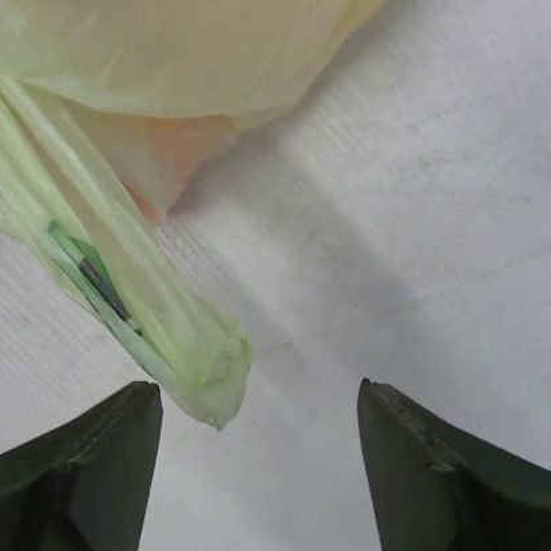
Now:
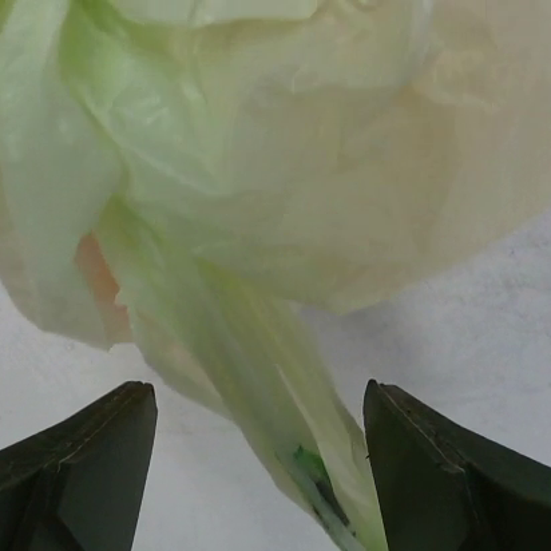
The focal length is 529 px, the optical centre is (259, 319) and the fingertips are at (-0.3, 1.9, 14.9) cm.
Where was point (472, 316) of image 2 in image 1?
[397, 204]
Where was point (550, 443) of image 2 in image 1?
[532, 335]
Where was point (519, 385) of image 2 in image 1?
[474, 273]
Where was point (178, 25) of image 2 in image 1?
out of view
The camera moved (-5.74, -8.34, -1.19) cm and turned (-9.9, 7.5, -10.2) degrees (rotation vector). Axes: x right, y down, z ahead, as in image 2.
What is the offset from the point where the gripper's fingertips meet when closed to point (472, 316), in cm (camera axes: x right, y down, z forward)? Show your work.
In image 1: (397, 204)
Lens distortion: small
Corrected for the turn = (397, 204) rotated by (9.9, -7.5, 10.2) degrees = (357, 130)
Shift in y = 130 − 316 = -186 px
Pixels from centre = 130 − 319 = -189 px
Depth = (focal length × move down − pixels from centre × move ahead) / shift = (529 × (-8.34) − (-189) × (-1.19)) / (-186) = (-4411.86 − 224.91) / (-186) = -4636.77 / (-186) = 24.9 cm
Right of the camera = (x − centre x) × depth / focal length = (472 − 259) × 24.9 / 529 = 10.0 cm
Down from the camera = (y − centre y) × depth / focal length = (316 − 319) × 24.9 / 529 = -0.1 cm
From the fingertips = (right, down, depth) − fingertips = (10.0, -0.1, 24.9) − (-0.3, 1.9, 14.9) = (10.3, -2.0, 10.0) cm
If I closed now, would that point be between the fingertips? no
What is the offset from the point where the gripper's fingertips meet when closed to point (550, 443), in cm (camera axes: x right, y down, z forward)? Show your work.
In image 1: (532, 335)
Lens distortion: small
Corrected for the turn = (532, 335) rotated by (9.9, -7.5, 10.2) degrees = (451, 285)
Shift in y = 285 − 443 = -158 px
Pixels from centre = 285 − 319 = -34 px
Depth = (focal length × move down − pixels from centre × move ahead) / shift = (529 × (-8.34) − (-34) × (-1.19)) / (-158) = (-4411.86 − 40.46) / (-158) = -4452.32 / (-158) = 28.2 cm
Right of the camera ≈ 15.7 cm
Down from the camera ≈ 6.7 cm
From the fingertips = (right, down, depth) − fingertips = (15.7, 6.7, 28.2) − (-0.3, 1.9, 14.9) = (16.0, 4.8, 13.3) cm
If I closed now, would that point be between the fingertips? no
